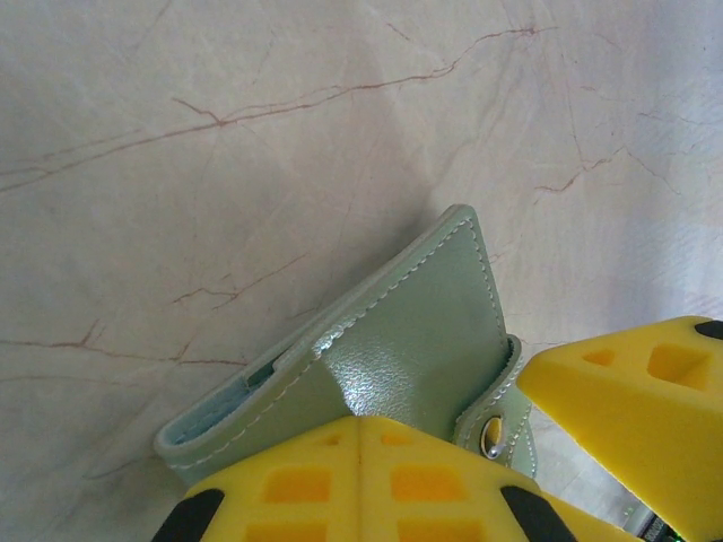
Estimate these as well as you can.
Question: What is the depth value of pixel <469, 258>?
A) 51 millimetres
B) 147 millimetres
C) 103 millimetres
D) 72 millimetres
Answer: C

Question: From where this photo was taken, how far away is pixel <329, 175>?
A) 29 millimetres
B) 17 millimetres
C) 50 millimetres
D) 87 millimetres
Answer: D

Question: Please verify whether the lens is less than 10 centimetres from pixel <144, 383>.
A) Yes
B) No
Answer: A

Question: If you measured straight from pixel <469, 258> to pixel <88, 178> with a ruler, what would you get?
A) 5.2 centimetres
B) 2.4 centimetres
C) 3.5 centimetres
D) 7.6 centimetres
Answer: D

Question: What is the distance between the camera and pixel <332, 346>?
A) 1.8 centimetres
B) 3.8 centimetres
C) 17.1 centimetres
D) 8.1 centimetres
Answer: D

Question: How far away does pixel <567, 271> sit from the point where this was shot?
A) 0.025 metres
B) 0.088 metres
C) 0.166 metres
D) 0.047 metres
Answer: C

